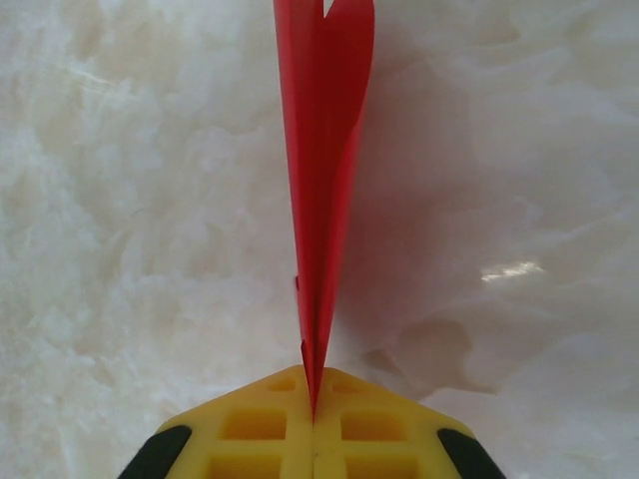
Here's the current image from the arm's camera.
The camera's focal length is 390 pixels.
The surface at x=115, y=82 farther than the surface at x=502, y=187 by? by 4.3 in
The surface at x=376, y=190 farther than the surface at x=524, y=259 by? by 1.0 in
Does the gap between the lens and the desk located at x=519, y=150 exceed 2 in? yes
Need depth of the surface at x=548, y=20 from the camera. Roughly 4.5 in from the viewpoint.
Depth estimate for the surface at x=557, y=98, please. Looks like 4.5 in.
How far does the camera sit from the surface at x=551, y=240? That's 4.5 in.
